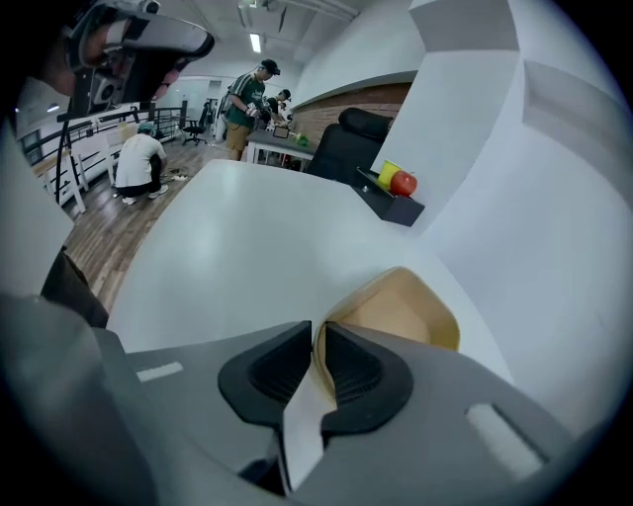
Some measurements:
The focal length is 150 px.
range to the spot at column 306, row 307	15.3 cm.
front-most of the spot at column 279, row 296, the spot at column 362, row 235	The spot at column 279, row 296.
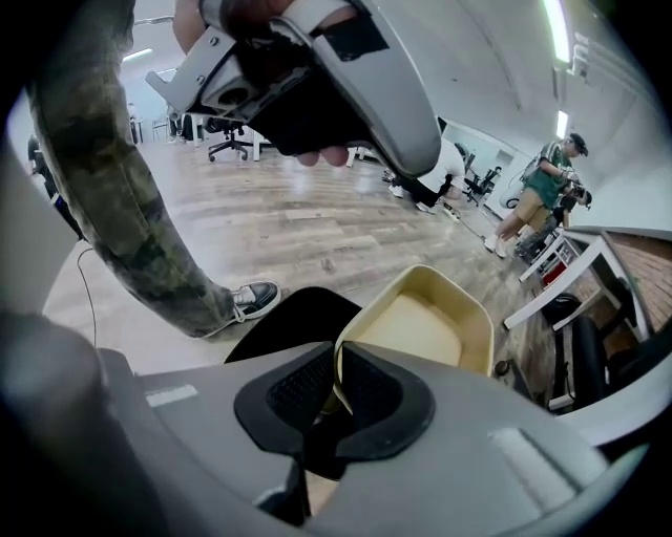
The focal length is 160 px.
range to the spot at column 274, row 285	46.4 cm.
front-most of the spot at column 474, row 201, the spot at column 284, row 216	The spot at column 284, row 216.
